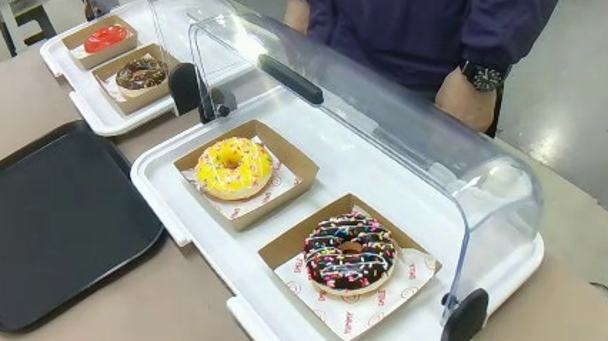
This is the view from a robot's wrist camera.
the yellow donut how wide 0.093m
